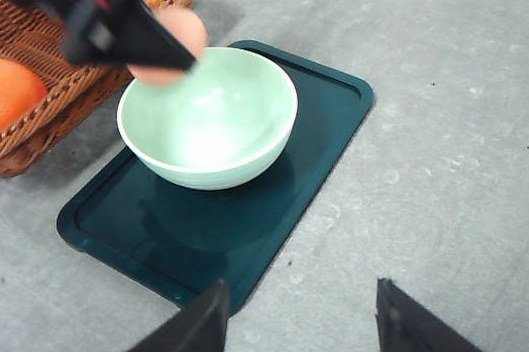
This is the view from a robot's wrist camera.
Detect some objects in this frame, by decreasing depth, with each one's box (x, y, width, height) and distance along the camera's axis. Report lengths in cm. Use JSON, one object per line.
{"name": "light green bowl", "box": [117, 47, 180, 143], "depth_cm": 39.3}
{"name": "dark green tray", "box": [57, 41, 317, 272], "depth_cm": 34.6}

